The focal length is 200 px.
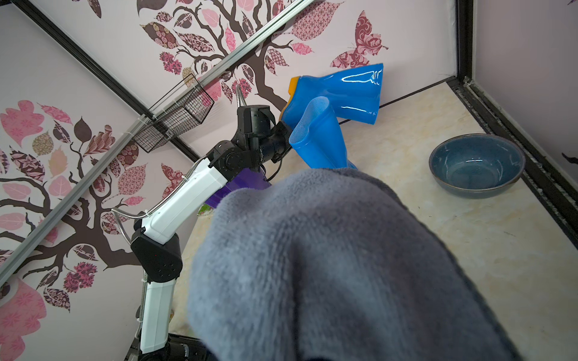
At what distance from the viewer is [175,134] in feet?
3.089

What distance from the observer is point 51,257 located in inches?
25.14

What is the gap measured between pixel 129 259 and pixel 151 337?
18.43 inches

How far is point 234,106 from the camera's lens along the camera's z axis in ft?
3.047

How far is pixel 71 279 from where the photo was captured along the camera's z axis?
661mm

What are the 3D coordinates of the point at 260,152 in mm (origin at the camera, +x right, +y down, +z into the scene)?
(-51, -46, 468)

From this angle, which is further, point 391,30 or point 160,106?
point 160,106

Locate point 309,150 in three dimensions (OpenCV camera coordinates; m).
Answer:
(0.063, -0.049, 0.457)

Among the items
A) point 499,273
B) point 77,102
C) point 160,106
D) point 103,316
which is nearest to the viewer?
point 499,273

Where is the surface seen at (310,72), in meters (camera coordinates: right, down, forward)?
(0.110, -0.365, 0.784)

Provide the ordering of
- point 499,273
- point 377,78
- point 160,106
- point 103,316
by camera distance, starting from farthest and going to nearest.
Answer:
1. point 160,106
2. point 103,316
3. point 377,78
4. point 499,273

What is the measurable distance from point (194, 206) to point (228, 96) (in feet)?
2.019

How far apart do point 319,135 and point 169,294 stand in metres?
0.472

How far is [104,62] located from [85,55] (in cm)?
6.6

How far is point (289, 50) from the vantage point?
0.740 metres

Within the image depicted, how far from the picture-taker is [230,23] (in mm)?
701

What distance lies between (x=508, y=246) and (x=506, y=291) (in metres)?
0.073

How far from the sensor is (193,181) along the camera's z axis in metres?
0.412

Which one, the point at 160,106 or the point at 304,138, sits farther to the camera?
the point at 160,106

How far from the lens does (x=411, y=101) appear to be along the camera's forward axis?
0.700m

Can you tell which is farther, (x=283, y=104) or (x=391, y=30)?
(x=283, y=104)

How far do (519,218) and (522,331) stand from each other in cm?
17.9

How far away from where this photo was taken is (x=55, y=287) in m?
0.630
